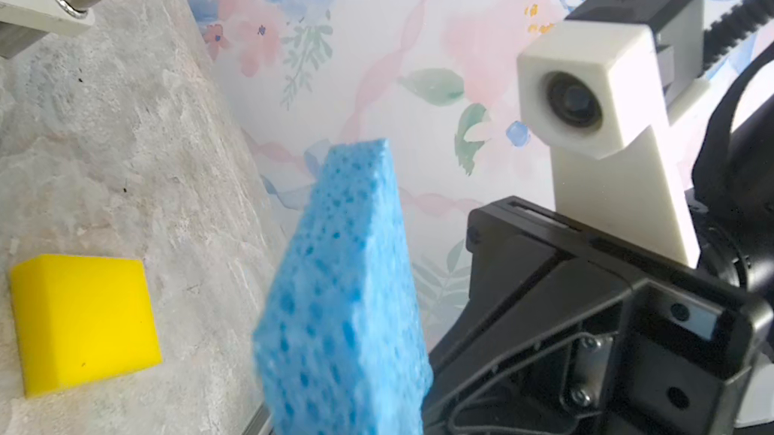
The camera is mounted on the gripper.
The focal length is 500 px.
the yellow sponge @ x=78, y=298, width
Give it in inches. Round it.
About 3 in across.
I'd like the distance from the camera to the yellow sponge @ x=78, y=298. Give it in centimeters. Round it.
Close to 30 cm.
